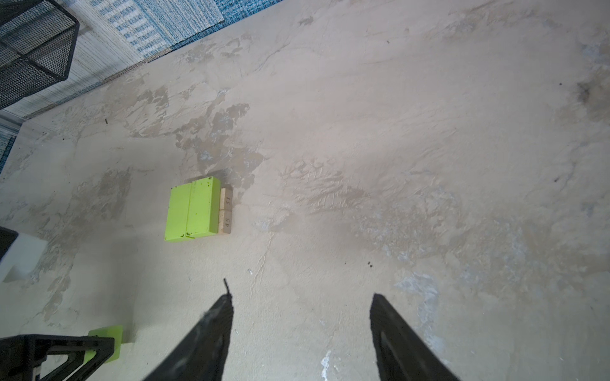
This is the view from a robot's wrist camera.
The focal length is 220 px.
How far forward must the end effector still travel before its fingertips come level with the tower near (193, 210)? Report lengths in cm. 14.3 cm
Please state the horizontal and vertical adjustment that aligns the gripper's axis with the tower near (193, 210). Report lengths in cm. left: 11.7 cm, then down: 4.1 cm
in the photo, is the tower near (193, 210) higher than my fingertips yes
